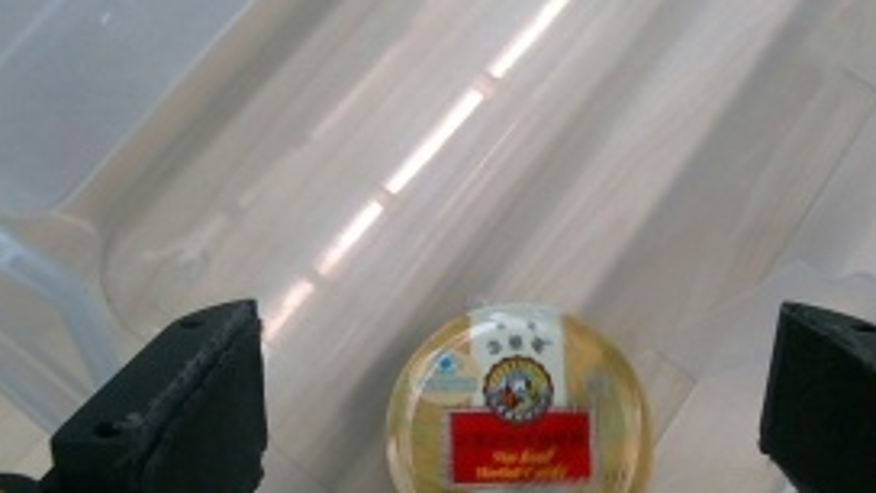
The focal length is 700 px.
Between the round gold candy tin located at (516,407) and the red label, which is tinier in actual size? the red label
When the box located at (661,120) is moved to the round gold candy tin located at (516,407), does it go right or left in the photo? left
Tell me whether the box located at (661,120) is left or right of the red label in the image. right
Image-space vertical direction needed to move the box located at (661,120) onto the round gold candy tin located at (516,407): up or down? down
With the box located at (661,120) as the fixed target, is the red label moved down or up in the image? up
